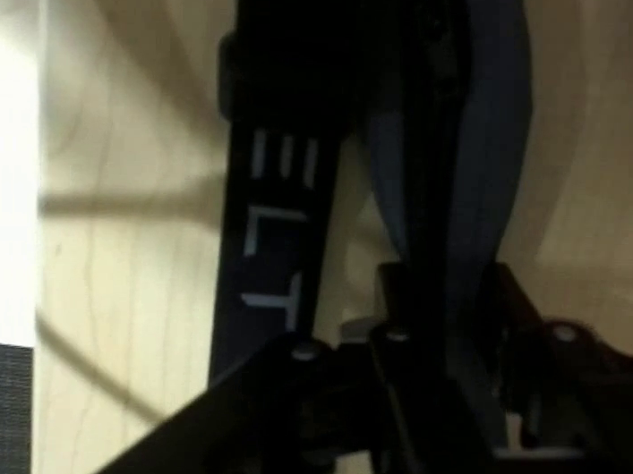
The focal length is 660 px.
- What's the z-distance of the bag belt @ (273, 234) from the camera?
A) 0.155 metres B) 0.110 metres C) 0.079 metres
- A
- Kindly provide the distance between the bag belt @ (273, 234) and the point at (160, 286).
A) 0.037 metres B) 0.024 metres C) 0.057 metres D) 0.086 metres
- A
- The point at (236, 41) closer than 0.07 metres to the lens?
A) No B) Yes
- A
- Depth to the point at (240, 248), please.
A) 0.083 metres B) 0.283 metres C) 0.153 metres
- C
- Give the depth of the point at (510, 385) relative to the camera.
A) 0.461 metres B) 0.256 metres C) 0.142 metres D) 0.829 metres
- C
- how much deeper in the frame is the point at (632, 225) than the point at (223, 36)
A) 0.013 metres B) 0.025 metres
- B
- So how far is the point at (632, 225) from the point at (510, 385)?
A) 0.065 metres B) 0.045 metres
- A
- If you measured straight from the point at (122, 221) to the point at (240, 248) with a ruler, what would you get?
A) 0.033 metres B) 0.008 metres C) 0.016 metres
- A
